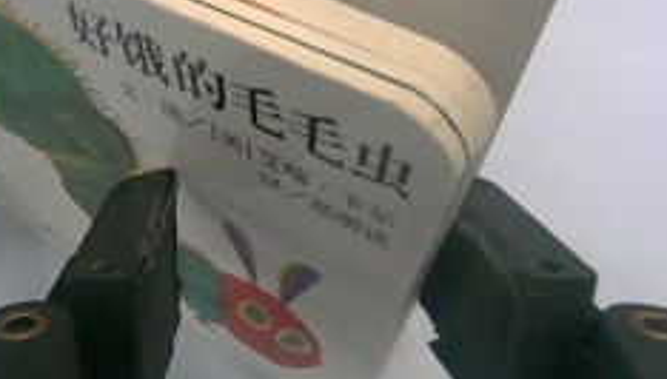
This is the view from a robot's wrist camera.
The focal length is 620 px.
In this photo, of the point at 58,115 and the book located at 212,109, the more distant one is the point at 58,115.
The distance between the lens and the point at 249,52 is 3 in.
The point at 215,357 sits 7 in from the camera.
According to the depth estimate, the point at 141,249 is 3 in from the camera.
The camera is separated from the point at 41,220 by 7 in.
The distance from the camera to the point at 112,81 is 3 in.
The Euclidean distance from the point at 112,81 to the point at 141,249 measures 1 in.
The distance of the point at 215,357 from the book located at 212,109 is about 4 in.
